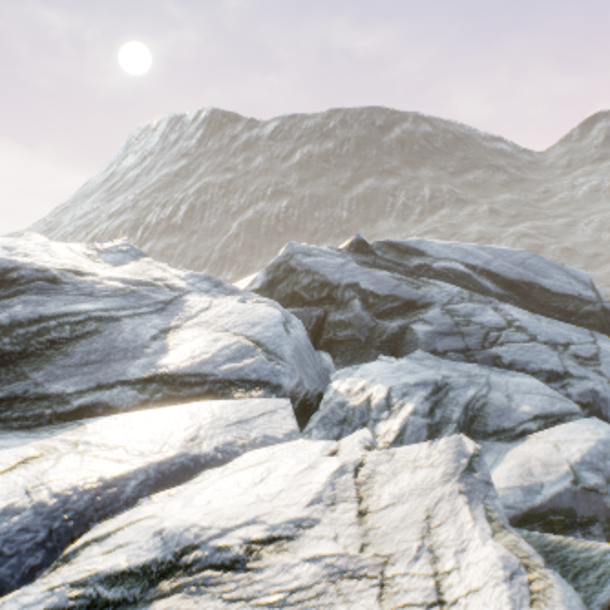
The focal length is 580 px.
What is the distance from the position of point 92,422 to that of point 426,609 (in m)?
6.58

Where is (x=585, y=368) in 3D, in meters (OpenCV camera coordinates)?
(7.61, 1.65, 16.55)

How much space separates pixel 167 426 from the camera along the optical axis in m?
8.18

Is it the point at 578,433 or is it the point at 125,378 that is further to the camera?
the point at 578,433

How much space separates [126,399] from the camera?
9847mm

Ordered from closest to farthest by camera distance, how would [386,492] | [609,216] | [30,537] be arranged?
[386,492] < [30,537] < [609,216]

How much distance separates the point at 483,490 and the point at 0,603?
12.6 ft

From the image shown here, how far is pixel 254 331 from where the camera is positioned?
41.5 ft

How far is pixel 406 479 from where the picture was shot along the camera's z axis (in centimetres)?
504

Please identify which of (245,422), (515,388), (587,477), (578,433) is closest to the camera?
(245,422)

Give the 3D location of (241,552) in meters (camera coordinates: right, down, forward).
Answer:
(-0.46, 1.75, 4.35)

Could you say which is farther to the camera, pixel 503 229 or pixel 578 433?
pixel 503 229

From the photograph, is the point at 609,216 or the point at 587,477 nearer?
the point at 587,477

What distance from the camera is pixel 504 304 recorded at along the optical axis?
19.5 m

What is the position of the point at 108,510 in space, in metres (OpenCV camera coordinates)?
(-2.02, 2.07, 6.10)

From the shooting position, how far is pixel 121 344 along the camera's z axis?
11.5 meters

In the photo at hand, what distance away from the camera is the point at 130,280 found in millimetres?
14323

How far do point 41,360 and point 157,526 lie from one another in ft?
22.6

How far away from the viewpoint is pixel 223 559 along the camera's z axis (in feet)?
14.1

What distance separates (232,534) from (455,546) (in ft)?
5.25

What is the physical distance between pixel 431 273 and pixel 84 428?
1511 centimetres

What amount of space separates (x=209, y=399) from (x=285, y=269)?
1120 cm

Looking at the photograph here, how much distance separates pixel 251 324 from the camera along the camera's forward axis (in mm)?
13073
